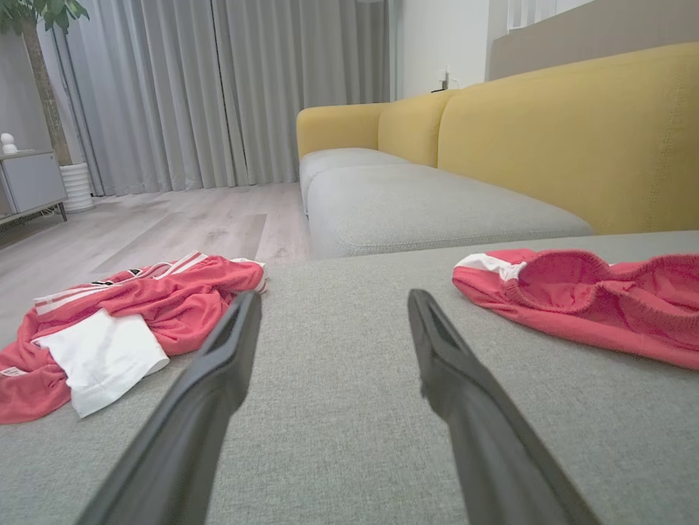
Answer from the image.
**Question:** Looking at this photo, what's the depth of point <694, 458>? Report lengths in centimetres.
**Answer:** 20.4 centimetres

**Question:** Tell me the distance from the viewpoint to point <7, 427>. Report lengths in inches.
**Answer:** 9.5 inches

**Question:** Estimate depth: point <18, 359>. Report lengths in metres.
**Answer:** 0.289 metres

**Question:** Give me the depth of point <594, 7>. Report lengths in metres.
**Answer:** 1.185 metres

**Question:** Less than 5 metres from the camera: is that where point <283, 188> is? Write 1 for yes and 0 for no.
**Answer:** 1

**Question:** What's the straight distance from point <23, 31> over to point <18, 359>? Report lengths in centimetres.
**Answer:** 347.8 centimetres

